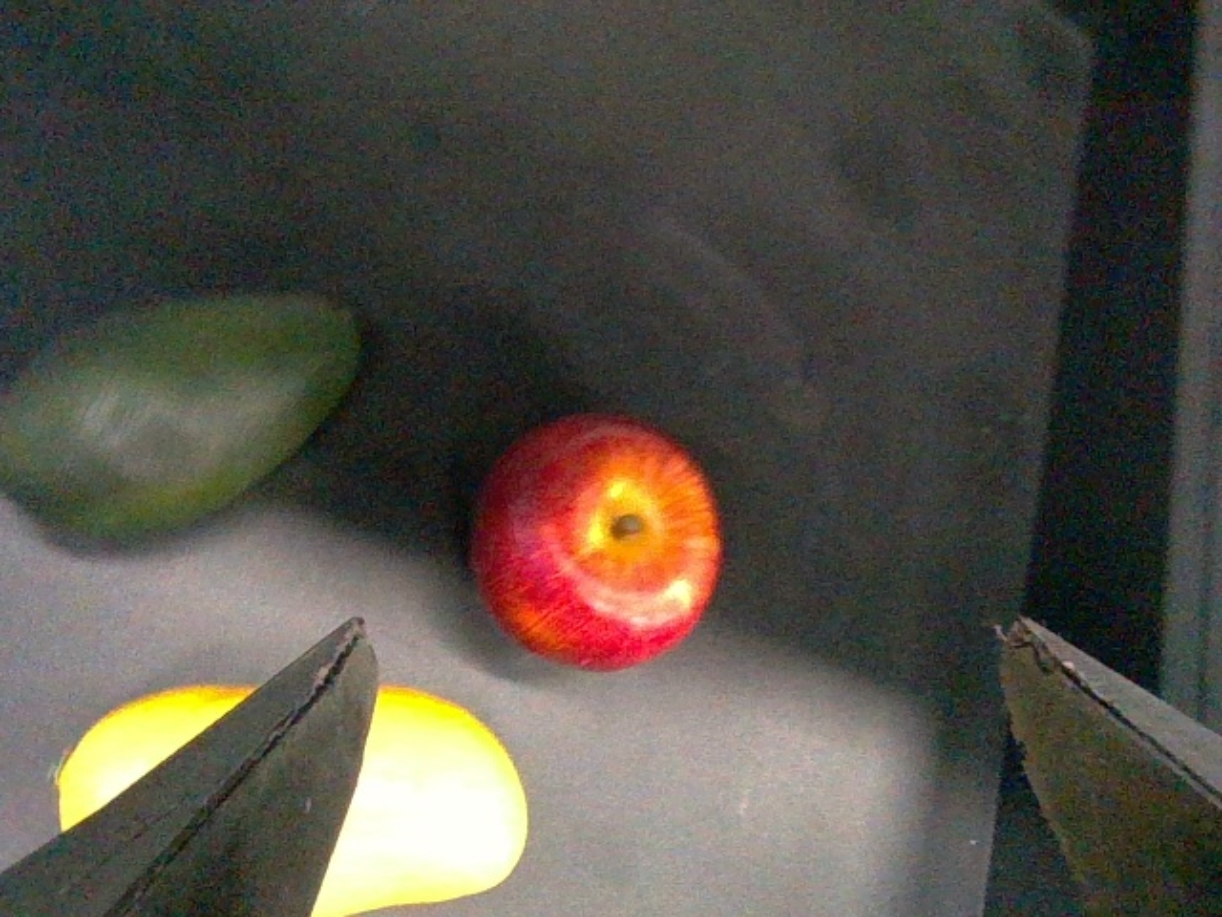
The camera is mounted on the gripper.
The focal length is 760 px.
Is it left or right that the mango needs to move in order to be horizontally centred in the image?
right
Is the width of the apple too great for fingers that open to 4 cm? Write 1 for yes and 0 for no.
1
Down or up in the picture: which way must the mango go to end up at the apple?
up
